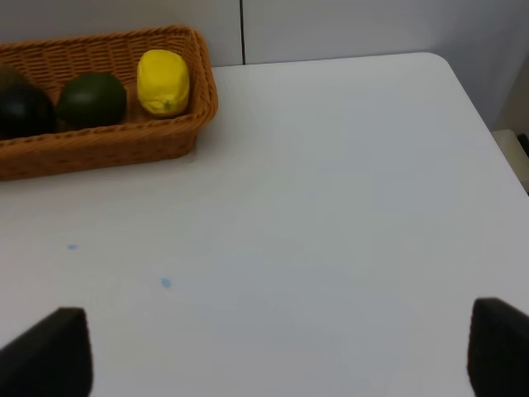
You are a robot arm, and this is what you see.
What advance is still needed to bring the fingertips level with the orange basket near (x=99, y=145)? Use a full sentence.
The along-axis distance from the fingertips to the orange basket near (x=99, y=145) works out to 37.1 centimeters.
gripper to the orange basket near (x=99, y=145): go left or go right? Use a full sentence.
For alignment with the orange basket near (x=99, y=145), the direction of travel is left.
